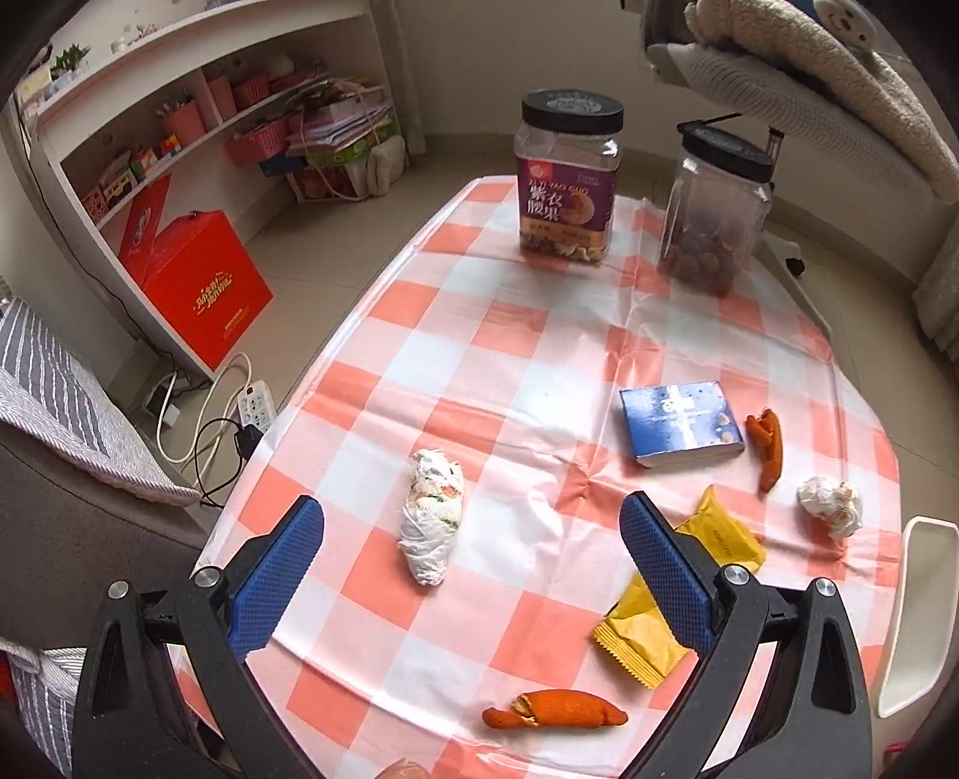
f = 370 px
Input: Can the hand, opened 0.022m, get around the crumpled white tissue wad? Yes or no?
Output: No
